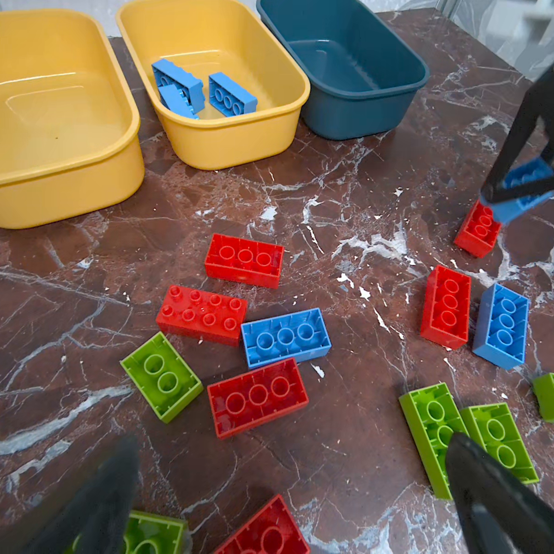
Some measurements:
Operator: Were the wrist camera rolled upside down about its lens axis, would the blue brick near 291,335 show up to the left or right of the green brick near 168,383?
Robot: Left.
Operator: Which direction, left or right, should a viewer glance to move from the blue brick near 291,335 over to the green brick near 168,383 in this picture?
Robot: Left.
